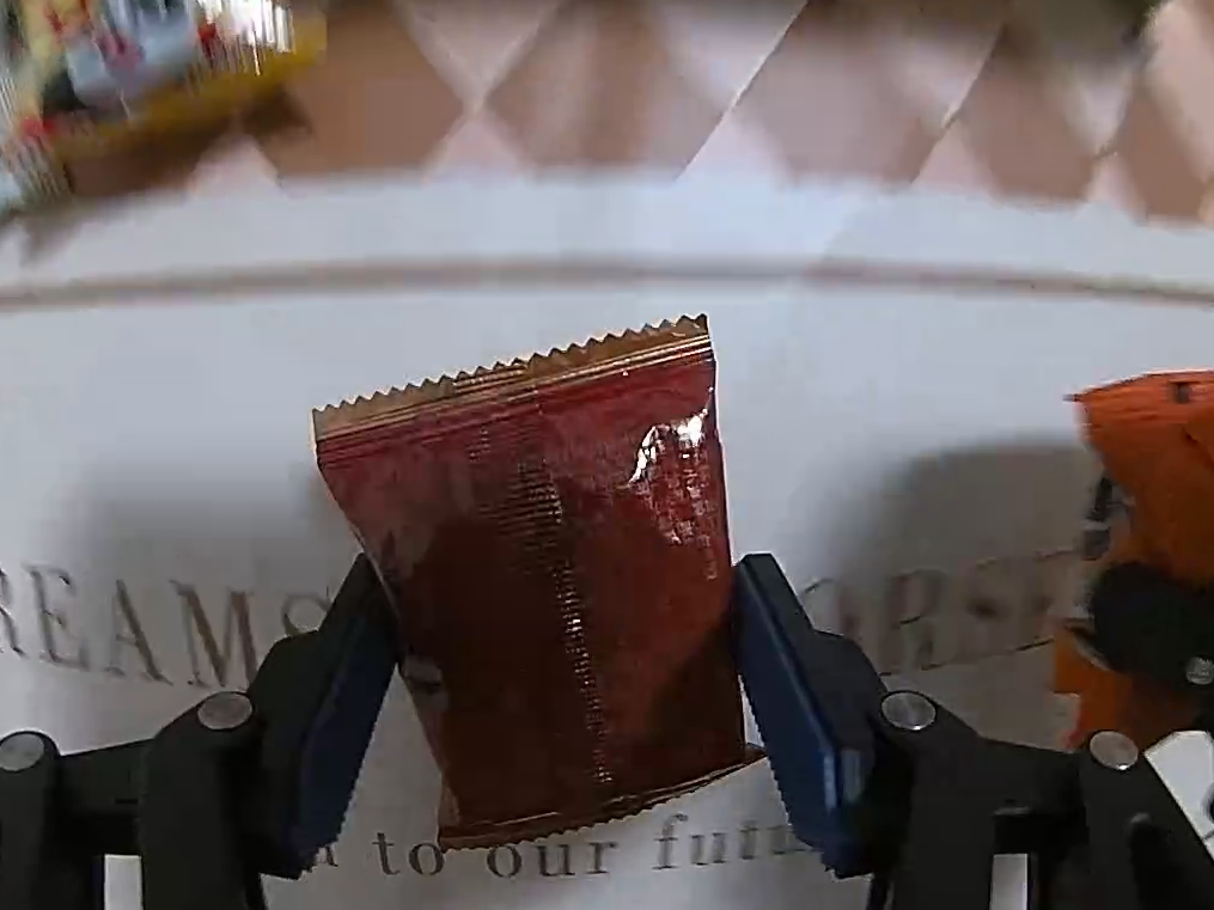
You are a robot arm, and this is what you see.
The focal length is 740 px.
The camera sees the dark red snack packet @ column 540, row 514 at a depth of 10.4 cm.
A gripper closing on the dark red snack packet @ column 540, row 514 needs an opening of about 5.0 cm.
